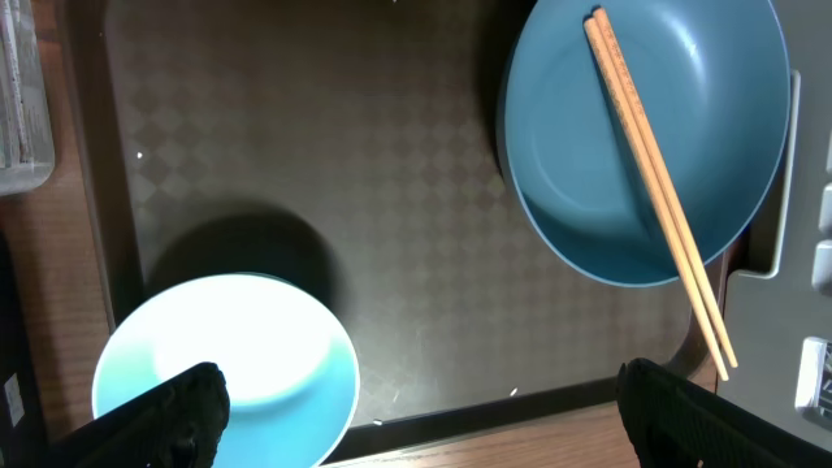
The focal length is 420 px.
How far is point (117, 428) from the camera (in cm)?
6.7
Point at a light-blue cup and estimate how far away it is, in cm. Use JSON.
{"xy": [235, 320], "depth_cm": 23.8}
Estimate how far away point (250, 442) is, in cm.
23.7
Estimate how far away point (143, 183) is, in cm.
21.8
